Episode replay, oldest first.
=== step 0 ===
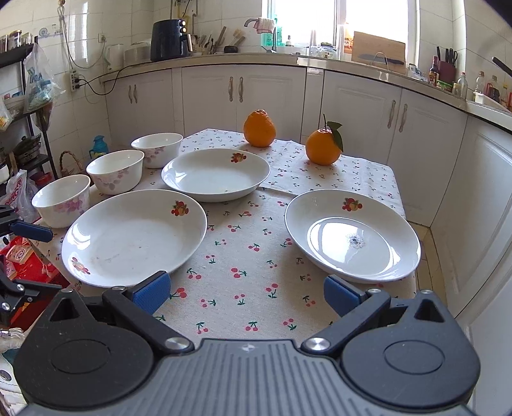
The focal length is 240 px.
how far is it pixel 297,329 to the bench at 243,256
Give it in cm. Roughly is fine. Looks like 11 cm.
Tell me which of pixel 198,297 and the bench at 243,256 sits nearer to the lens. Going with pixel 198,297.
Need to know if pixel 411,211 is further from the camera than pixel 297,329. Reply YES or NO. YES
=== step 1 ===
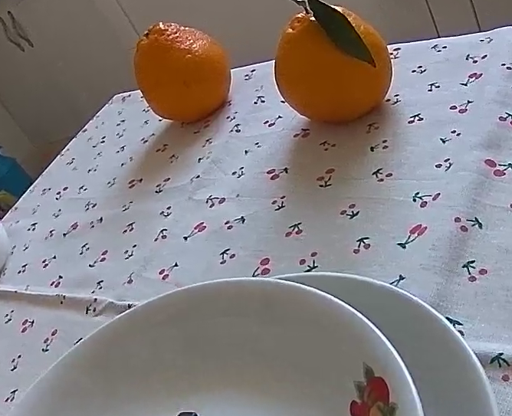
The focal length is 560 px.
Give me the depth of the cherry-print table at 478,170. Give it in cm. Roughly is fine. Approximately 29 cm.
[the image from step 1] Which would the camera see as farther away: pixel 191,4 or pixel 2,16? Pixel 2,16 is the farther one.
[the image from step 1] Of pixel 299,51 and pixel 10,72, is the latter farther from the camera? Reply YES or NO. YES
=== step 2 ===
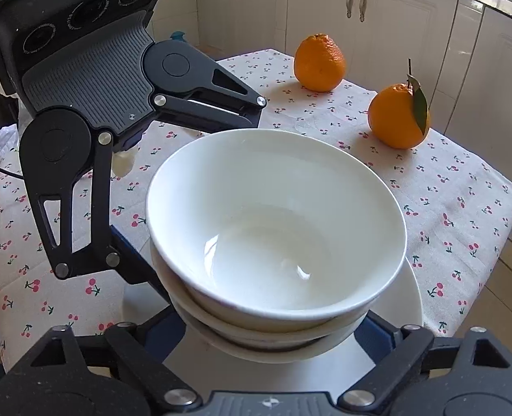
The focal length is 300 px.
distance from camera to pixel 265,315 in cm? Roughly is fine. It's roughly 8 cm from the lens.
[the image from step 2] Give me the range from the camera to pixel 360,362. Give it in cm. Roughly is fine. 16 cm or so.
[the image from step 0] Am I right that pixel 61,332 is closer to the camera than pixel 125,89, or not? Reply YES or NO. YES
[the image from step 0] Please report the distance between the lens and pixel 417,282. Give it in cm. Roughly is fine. It's about 87 cm away.
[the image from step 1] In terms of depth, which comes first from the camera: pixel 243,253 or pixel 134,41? The nearer one is pixel 243,253.
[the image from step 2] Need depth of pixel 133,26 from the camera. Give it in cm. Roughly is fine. Close to 15 cm.
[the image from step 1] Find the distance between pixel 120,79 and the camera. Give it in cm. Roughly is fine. Maybe 157 cm.
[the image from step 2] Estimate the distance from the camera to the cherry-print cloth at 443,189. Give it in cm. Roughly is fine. That's 30 cm.
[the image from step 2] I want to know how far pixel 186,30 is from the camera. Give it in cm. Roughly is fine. Depth: 172 cm.
